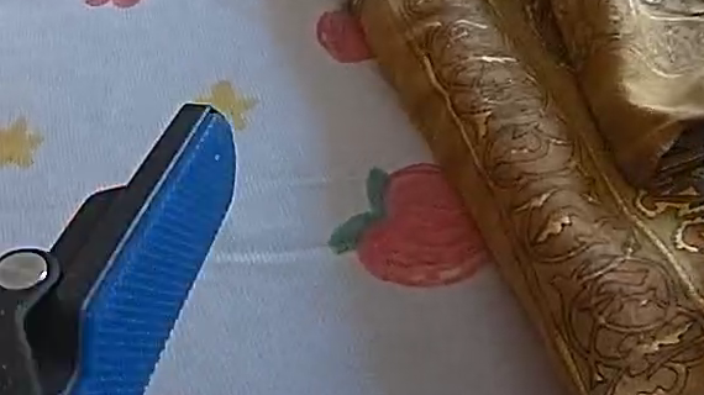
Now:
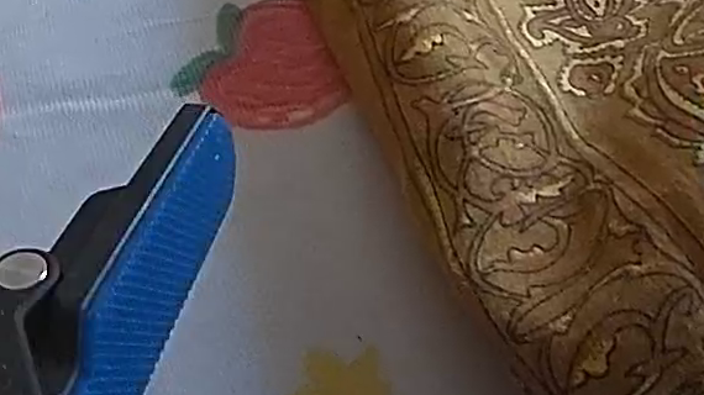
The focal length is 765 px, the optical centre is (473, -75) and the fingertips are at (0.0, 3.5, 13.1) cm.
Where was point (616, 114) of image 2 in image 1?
out of view
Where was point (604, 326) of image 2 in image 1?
out of view
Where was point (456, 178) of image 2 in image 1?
[588, 343]
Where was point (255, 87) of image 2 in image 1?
[406, 246]
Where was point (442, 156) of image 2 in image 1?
[576, 325]
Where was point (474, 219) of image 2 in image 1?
[606, 376]
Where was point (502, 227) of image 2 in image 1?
[630, 378]
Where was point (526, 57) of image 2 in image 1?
[643, 227]
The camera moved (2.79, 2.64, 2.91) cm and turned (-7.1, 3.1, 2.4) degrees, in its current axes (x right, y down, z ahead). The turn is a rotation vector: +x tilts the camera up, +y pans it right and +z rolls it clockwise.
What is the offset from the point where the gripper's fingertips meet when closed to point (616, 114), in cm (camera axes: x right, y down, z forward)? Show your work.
Same point in image 1: out of view, so can't triangulate
Depth ~ 16.4 cm
Right of the camera ~ 3.2 cm
Down from the camera ~ 4.2 cm
From the fingertips = (right, down, depth) - fingertips = (3.2, 4.2, 16.4) - (0.0, 3.5, 13.1) = (3.2, 0.7, 3.3) cm
Between the fingers? no
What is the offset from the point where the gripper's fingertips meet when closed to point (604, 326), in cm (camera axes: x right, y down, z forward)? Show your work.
Same point in image 1: out of view, so can't triangulate
Depth ~ 12.4 cm
Right of the camera ~ 2.4 cm
Down from the camera ~ 7.3 cm
From the fingertips = (right, down, depth) - fingertips = (2.4, 7.3, 12.4) - (0.0, 3.5, 13.1) = (2.4, 3.8, -0.7) cm
Between the fingers? no
